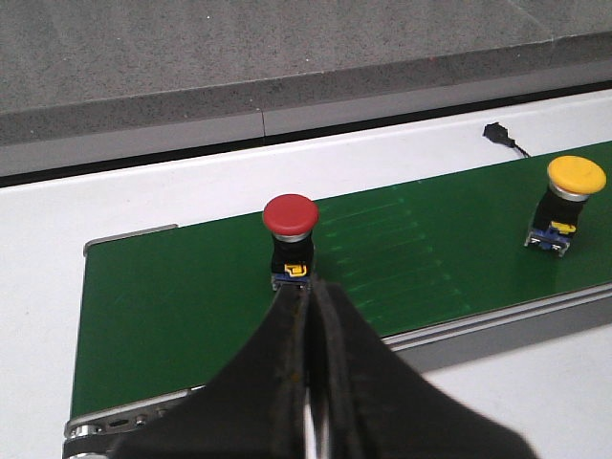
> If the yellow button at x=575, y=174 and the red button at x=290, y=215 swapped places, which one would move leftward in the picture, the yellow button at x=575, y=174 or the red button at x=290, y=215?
The yellow button
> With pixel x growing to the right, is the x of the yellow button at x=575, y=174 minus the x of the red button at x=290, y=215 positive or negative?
Positive
